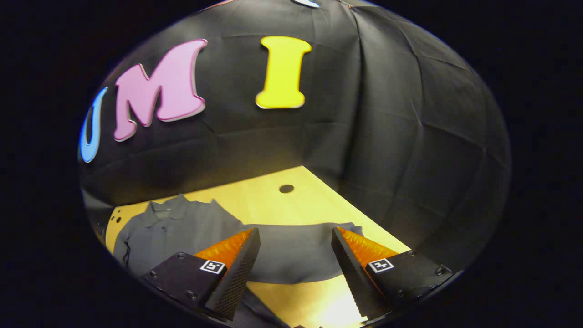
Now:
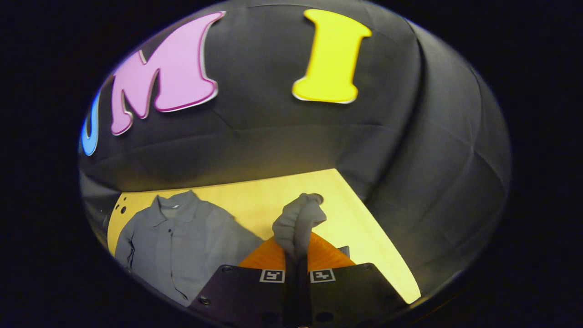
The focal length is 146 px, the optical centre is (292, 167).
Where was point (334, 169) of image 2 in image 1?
[302, 166]
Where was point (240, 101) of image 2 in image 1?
[220, 112]
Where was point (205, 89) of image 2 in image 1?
[195, 103]
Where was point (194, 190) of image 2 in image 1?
[183, 195]
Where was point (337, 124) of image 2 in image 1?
[294, 125]
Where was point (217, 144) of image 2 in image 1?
[203, 148]
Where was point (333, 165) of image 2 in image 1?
[300, 163]
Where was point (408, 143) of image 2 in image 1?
[362, 132]
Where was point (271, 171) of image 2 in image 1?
[248, 170]
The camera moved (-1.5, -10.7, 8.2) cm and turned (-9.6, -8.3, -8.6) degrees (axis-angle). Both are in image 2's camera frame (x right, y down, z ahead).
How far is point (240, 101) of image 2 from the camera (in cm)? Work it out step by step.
Match in image 1: (220, 112)
Lens distortion: too large to triangulate
Depth ≈ 25.6 cm
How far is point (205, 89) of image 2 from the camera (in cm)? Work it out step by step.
Match in image 1: (195, 103)
Lens distortion: too large to triangulate
Depth ≈ 20.6 cm
